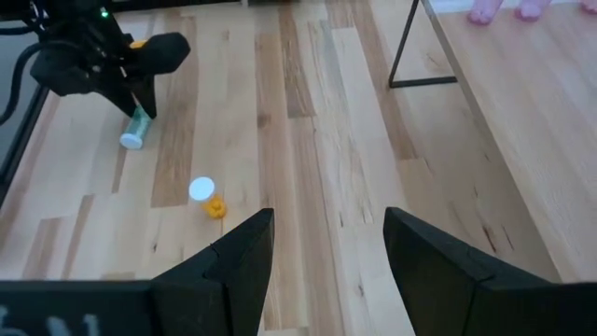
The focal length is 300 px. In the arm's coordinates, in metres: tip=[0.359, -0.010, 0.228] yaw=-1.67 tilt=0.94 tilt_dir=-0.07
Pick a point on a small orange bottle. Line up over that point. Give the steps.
Small orange bottle: pixel (201, 189)
Spot straight below the gripper: (323, 314)
Gap right in the image ≈ -0.120 m
Gap up in the image ≈ 0.106 m
Image right, in the arm's axes = (cos(yaw), sin(yaw)) = (cos(-1.67), sin(-1.67)) = (-0.099, -0.995)
Image up, in the arm's axes = (-sin(yaw), cos(yaw)) = (0.995, -0.099)
Move = gap right × image right + gap up × image up = -0.120 × (-0.099, -0.995) + 0.106 × (0.995, -0.099) = (0.117, 0.109) m
New position = tip + move = (0.359, -0.010) + (0.117, 0.109) = (0.476, 0.099) m
Length of the move = √(0.117² + 0.109²) = 0.160 m
Lined up before moving (within 0.02 m)? 0.160 ≥ 0.02, so no
